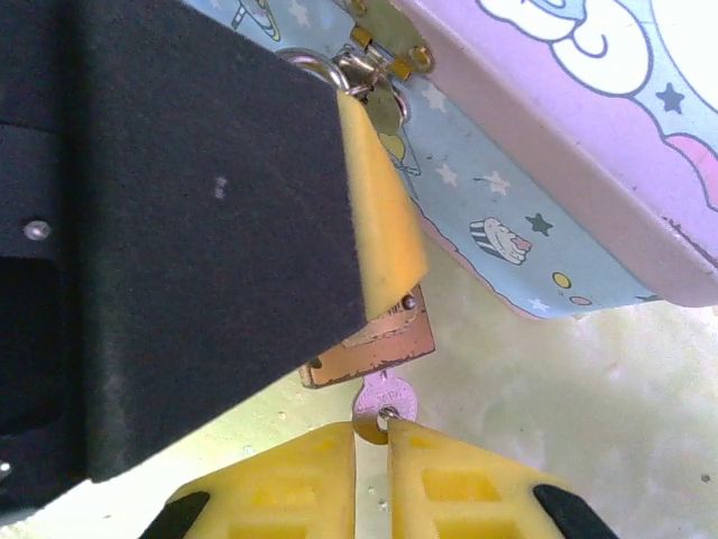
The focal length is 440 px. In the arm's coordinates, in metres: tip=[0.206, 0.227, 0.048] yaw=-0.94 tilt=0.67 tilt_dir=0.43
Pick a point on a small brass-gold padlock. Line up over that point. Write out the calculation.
Small brass-gold padlock: pixel (376, 340)
Going straight down, the gripper lands at: (365, 436)
Offset right in the picture: about 0.000 m
Offset up in the picture: about 0.021 m
Picture right, in the arm's axes = (cos(yaw), sin(yaw)) = (cos(-0.94), sin(-0.94)) = (0.590, -0.808)
Picture up, in the arm's axes = (-sin(yaw), cos(yaw)) = (0.808, 0.590)
Move = offset right * picture right + offset up * picture up = 0.000 * (0.590, -0.808) + 0.021 * (0.808, 0.590) = (0.017, 0.012) m
New position = tip + move = (0.206, 0.227) + (0.017, 0.012) = (0.223, 0.239) m
Distance to move = sqrt(0.017^2 + 0.012^2) = 0.021 m
Already lined up (within 0.02 m)? 0.021 >= 0.02, so no
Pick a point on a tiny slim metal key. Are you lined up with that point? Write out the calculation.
Tiny slim metal key: pixel (385, 396)
Going straight down, the gripper lands at: (365, 436)
Offset right in the picture: about 0.005 m
Offset up in the picture: about 0.009 m
Picture right, in the arm's axes = (cos(yaw), sin(yaw)) = (cos(-0.94), sin(-0.94)) = (0.590, -0.808)
Picture up, in the arm's axes = (-sin(yaw), cos(yaw)) = (0.808, 0.590)
Move = offset right * picture right + offset up * picture up = 0.005 * (0.590, -0.808) + 0.009 * (0.808, 0.590) = (0.010, 0.001) m
New position = tip + move = (0.206, 0.227) + (0.010, 0.001) = (0.216, 0.228) m
Distance to move = sqrt(0.010^2 + 0.001^2) = 0.010 m
Lined up (within 0.02 m)? 0.010 < 0.02, so yes
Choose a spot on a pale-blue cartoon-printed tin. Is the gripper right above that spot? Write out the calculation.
Pale-blue cartoon-printed tin: pixel (583, 168)
Going straight down, the gripper lands at: (365, 436)
Offset right in the picture: about 0.038 m
Offset up in the picture: about 0.050 m
Picture right, in the arm's axes = (cos(yaw), sin(yaw)) = (cos(-0.94), sin(-0.94)) = (0.590, -0.808)
Picture up, in the arm's axes = (-sin(yaw), cos(yaw)) = (0.808, 0.590)
Move = offset right * picture right + offset up * picture up = 0.038 * (0.590, -0.808) + 0.050 * (0.808, 0.590) = (0.063, -0.001) m
New position = tip + move = (0.206, 0.227) + (0.063, -0.001) = (0.269, 0.226) m
Distance to move = sqrt(0.063^2 + (-0.001)^2) = 0.063 m
Lined up (within 0.02 m)? 0.063 >= 0.02, so no
